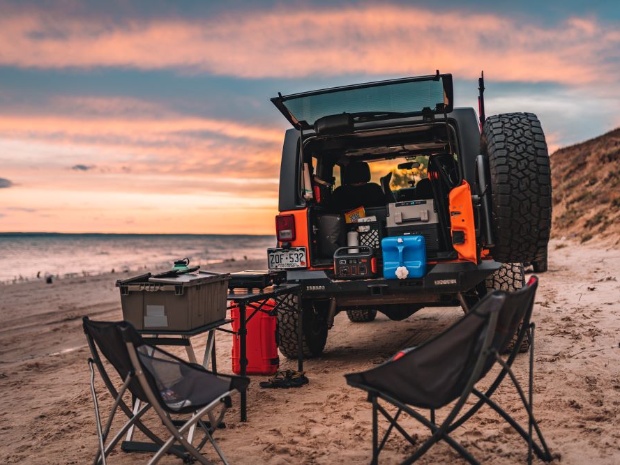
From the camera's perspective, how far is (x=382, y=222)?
5738mm

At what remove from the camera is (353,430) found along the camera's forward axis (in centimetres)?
366

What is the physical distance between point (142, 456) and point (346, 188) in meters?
3.60

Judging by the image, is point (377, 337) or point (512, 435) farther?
point (377, 337)

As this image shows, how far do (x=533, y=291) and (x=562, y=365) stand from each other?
242 centimetres

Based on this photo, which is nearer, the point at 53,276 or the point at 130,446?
the point at 130,446

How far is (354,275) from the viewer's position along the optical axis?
16.8 feet

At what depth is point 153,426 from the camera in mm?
4072

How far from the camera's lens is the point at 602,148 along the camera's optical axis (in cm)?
3746

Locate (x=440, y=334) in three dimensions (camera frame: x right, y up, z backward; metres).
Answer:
(0.60, -0.47, -2.59)

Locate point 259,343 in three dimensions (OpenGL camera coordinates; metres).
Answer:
(-0.47, -1.04, -5.22)

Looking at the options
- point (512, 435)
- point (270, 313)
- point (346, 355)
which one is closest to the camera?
point (512, 435)

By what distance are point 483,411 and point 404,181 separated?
859 inches

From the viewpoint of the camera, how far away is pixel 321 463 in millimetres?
3160

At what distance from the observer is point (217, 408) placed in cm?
427

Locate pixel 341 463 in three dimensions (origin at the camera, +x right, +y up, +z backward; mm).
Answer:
(177, -1309, -3151)

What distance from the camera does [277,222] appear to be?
5471 millimetres

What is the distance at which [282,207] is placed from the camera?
552 cm

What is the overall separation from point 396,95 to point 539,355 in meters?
2.77

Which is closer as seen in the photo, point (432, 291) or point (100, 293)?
point (432, 291)

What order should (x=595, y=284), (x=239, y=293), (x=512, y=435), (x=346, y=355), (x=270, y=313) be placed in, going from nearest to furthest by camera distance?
(x=512, y=435) → (x=239, y=293) → (x=270, y=313) → (x=346, y=355) → (x=595, y=284)

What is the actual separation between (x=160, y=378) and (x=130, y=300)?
2.31 feet

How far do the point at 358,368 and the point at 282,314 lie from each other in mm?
912
